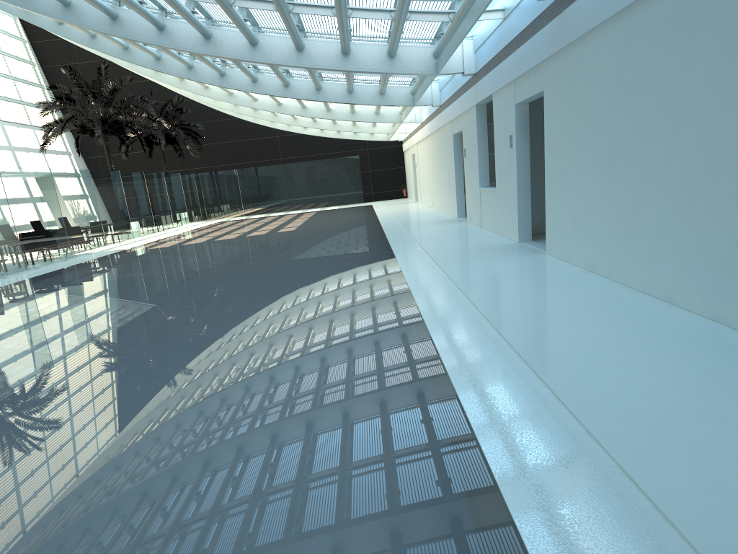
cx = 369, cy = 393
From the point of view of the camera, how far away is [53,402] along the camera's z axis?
4968 millimetres

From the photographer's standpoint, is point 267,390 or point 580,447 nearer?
point 580,447

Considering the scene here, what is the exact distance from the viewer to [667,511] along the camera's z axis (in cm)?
247

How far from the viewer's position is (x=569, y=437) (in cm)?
327

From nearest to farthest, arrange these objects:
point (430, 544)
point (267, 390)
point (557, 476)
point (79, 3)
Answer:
1. point (430, 544)
2. point (557, 476)
3. point (267, 390)
4. point (79, 3)

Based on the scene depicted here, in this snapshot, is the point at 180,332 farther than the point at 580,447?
Yes

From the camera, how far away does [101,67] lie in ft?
79.9

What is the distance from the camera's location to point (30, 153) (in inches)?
1223

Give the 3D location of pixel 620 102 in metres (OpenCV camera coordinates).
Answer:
(2.53, -2.94, 6.33)

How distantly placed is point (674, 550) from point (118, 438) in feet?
10.7

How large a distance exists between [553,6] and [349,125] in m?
24.0

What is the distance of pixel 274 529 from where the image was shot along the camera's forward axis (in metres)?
2.75

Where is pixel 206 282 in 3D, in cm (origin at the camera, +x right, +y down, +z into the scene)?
(-282, -194, 1091)

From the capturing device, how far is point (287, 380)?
15.9 feet

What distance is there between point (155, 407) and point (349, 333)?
2.18 metres

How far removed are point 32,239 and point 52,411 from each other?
15039 mm

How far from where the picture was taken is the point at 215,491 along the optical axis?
10.4ft

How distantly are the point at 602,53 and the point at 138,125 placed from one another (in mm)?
31580

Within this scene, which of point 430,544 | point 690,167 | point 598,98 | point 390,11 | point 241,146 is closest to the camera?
point 430,544

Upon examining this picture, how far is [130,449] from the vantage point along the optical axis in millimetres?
3828

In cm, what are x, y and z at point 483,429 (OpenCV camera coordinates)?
(65, 20, 353)

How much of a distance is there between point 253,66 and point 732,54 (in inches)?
666

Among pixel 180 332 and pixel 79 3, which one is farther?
pixel 79 3
